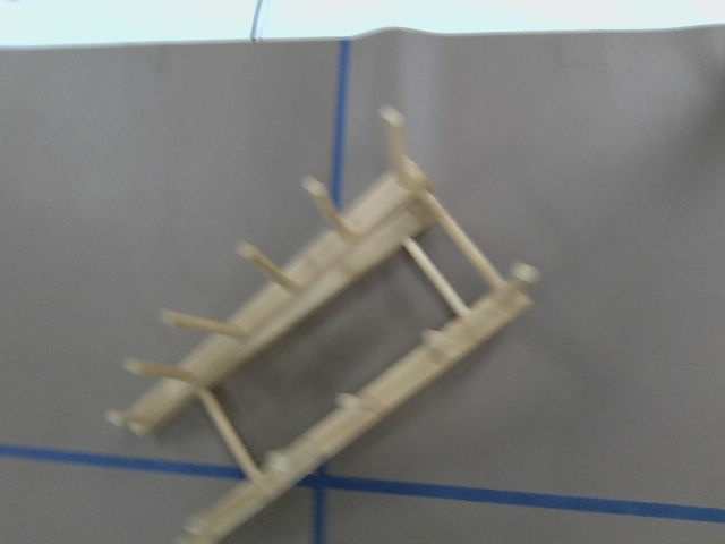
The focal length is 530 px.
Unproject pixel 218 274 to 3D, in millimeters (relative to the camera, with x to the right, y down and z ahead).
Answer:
(-126, 0, 459)

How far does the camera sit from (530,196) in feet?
1.421

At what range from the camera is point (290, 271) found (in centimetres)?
42.7

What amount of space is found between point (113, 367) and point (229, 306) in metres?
0.114

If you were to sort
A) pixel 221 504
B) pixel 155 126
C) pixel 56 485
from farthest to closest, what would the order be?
pixel 155 126 > pixel 56 485 > pixel 221 504

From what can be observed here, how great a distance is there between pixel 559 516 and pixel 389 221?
25.3 centimetres

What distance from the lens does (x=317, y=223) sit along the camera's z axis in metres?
0.455

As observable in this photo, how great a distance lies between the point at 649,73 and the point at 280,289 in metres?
0.358

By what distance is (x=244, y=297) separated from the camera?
451 millimetres

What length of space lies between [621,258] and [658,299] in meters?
0.041

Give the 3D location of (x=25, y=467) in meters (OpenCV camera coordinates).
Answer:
(-0.288, 0.165, 0.447)

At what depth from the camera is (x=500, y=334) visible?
1.350ft

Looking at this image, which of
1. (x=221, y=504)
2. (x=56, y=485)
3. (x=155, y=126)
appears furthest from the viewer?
(x=155, y=126)

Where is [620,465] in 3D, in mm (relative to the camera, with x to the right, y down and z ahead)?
(185, 137, 377)

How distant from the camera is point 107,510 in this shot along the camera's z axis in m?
0.426

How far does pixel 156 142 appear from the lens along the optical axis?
50.0 centimetres

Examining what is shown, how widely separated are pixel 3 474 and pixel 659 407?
0.534m

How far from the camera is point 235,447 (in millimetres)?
412

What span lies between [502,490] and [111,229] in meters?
0.403

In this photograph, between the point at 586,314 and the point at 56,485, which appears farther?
the point at 56,485

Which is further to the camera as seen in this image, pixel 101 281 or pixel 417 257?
pixel 101 281

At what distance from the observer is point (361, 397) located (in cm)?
40.9
